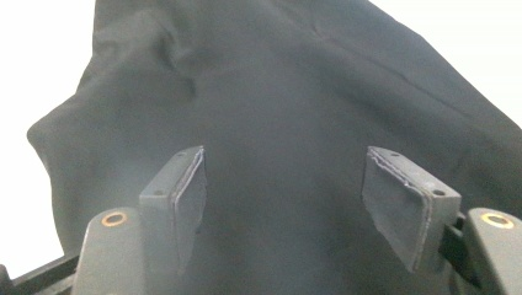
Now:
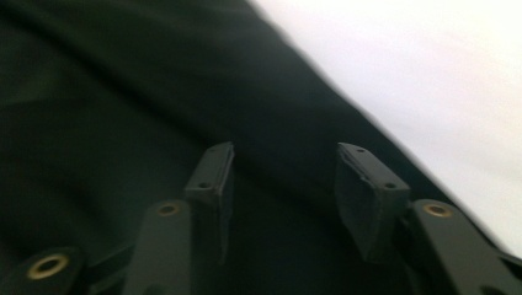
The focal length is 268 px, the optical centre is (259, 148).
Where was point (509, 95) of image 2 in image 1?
out of view
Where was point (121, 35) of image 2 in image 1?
[260, 19]
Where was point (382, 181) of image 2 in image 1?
on the gripper
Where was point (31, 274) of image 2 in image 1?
on the gripper
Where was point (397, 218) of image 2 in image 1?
on the gripper
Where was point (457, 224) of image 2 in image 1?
on the gripper
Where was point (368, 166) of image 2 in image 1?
on the gripper
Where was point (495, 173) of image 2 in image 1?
out of view
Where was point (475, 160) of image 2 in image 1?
out of view
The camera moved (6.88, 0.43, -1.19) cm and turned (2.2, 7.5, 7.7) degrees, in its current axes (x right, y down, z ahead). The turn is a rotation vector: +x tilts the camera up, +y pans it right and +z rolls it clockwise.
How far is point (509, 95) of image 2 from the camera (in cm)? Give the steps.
Match in image 1: out of view, so can't triangulate
Depth by eye ~ 17.8 cm
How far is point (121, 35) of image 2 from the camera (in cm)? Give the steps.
Match in image 1: (260, 19)
Lens distortion: small
Without the rotation = (260, 19) rotated by (-2.2, -7.5, -7.7) degrees = (209, 33)
Disparity in x = 209 - 121 = 88 px
Pixels from centre = 209 - 259 = -50 px
Depth = (focal length * move right - pixels from centre * move ahead) / disparity = (268 * 6.88 - (-50) * (-1.19)) / 88 = (1843.84 - 59.5) / 88 = 1784.34 / 88 = 20.3 cm
